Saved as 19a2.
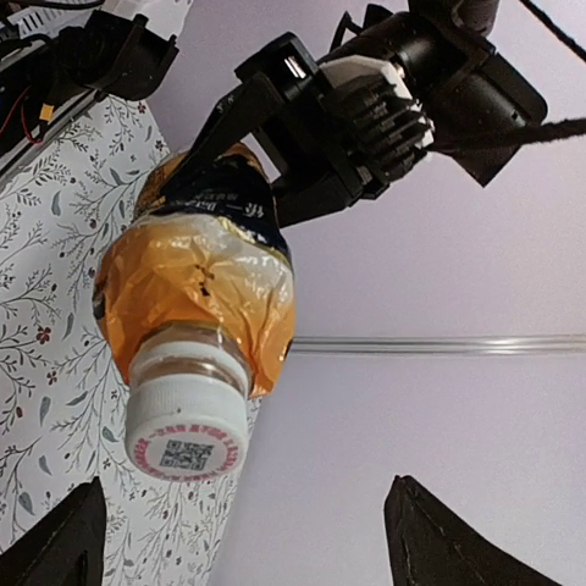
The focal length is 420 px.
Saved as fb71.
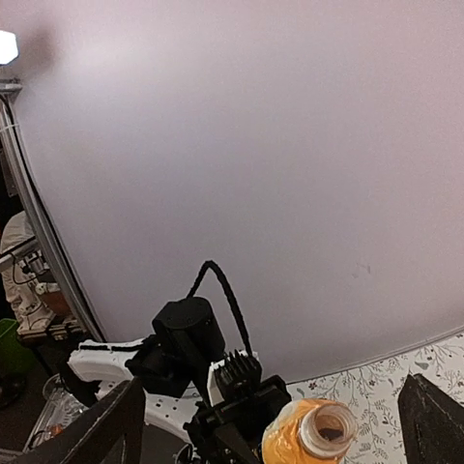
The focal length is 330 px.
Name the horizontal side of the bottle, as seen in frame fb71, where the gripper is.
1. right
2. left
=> 2. left
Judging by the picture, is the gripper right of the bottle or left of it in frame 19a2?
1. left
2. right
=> 2. right
